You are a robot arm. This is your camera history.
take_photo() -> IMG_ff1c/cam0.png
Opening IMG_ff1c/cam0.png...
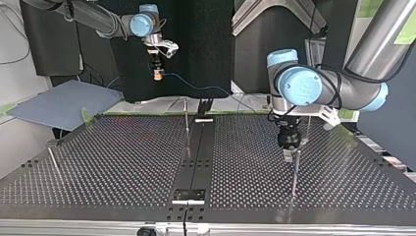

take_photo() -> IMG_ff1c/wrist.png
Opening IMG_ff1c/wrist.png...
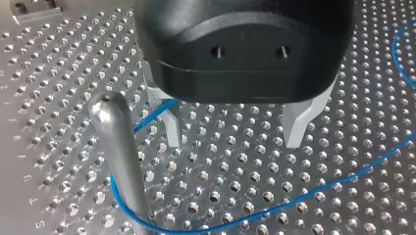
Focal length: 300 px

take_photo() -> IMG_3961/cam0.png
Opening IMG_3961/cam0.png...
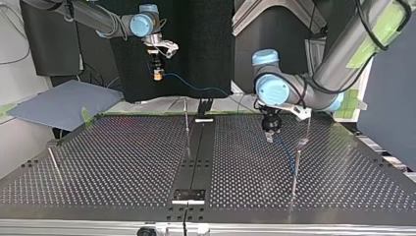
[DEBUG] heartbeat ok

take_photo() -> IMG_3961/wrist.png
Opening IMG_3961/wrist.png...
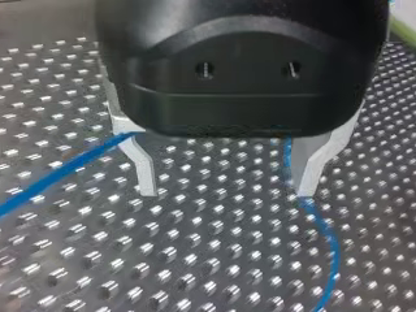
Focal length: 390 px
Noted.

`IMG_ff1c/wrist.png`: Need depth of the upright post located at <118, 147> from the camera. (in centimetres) Roughly 10.4 cm
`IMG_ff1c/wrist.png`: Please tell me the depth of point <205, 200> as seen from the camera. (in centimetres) Roughly 23.9 cm
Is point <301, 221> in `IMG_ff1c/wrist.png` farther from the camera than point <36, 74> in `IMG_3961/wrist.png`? No
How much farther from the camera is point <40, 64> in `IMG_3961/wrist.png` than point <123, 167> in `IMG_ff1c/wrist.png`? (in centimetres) 19.6 cm
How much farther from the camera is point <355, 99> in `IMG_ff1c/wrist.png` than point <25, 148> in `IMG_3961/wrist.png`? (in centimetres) 6.4 cm
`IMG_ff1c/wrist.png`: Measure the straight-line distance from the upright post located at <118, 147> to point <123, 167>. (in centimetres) Roughly 1.6 cm
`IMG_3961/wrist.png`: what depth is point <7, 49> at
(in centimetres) Roughly 31.4 cm
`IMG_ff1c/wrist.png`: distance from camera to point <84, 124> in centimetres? Roughly 26.6 cm
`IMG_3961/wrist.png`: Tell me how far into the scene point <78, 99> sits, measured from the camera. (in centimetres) Roughly 30.2 cm
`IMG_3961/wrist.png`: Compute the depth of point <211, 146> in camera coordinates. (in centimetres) Roughly 31.2 cm
